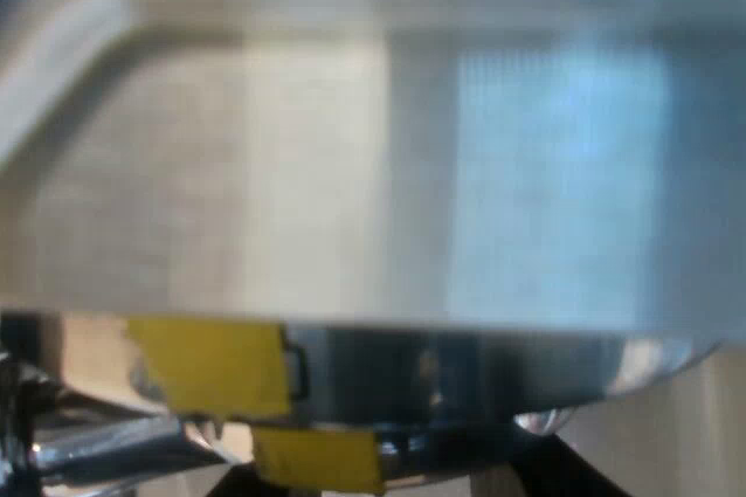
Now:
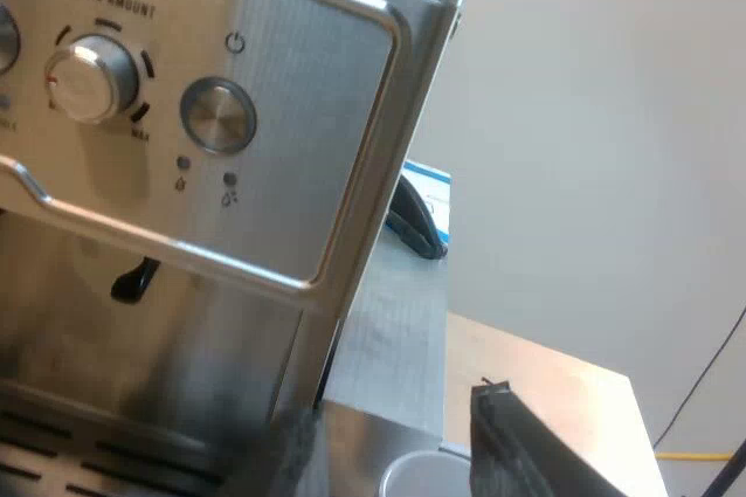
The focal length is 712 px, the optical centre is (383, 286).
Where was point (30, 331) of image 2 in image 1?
out of view
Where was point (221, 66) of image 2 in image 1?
out of view
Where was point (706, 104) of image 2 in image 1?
out of view
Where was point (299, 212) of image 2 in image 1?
out of view
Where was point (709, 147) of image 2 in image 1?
out of view
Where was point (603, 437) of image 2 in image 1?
out of view
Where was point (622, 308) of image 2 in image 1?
out of view
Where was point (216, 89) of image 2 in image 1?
out of view
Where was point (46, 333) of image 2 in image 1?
out of view
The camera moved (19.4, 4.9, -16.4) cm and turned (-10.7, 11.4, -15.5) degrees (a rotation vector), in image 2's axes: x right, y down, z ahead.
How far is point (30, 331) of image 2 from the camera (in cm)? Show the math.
Same point in image 1: out of view, so can't triangulate
Estimated depth ≈ 36.2 cm
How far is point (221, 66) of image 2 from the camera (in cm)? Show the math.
Same point in image 1: out of view, so can't triangulate
Estimated depth ≈ 18.2 cm
